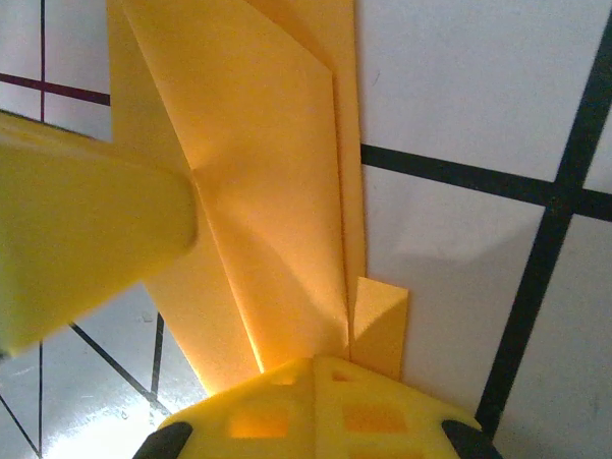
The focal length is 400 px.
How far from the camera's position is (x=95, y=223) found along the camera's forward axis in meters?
0.068

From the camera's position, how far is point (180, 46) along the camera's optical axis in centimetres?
10.9

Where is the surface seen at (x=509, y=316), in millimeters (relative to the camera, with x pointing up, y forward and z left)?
(-15, 69, -35)

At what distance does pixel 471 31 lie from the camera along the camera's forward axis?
68mm

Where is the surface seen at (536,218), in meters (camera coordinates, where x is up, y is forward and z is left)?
(0.002, 0.065, -0.037)

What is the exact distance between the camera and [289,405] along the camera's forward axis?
0.069 metres

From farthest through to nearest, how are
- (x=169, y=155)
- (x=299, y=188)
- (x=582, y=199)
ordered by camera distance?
(x=169, y=155), (x=299, y=188), (x=582, y=199)

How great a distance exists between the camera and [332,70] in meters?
0.084

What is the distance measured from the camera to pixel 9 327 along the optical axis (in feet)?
0.200

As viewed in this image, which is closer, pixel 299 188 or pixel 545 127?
pixel 545 127

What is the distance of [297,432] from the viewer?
6.1cm

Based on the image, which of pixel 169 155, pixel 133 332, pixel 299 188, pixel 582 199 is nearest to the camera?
pixel 582 199

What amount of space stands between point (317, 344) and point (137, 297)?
0.081 m

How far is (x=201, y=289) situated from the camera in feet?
0.381

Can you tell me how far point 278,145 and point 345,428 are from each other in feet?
0.193

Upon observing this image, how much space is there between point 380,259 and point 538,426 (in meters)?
0.040

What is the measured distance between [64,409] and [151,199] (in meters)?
0.177

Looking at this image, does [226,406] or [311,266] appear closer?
[226,406]

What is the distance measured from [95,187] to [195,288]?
0.056m

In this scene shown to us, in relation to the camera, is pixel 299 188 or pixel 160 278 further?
pixel 160 278

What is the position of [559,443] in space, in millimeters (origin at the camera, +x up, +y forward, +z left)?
(-35, 66, -42)

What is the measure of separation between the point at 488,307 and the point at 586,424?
0.023m

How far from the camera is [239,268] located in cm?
10.2
